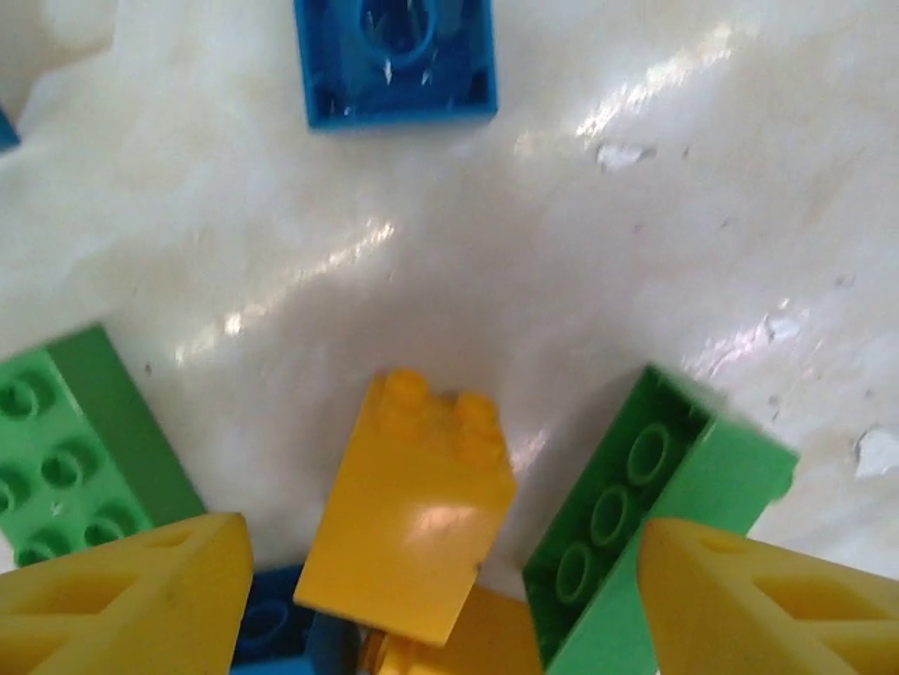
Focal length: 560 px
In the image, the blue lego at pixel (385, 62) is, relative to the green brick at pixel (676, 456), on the left.
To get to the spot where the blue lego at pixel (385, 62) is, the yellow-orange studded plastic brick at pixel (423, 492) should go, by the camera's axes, 0.6 cm to the left, 7.4 cm up and 0.9 cm back.
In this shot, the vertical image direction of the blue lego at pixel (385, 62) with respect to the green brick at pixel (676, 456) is up.
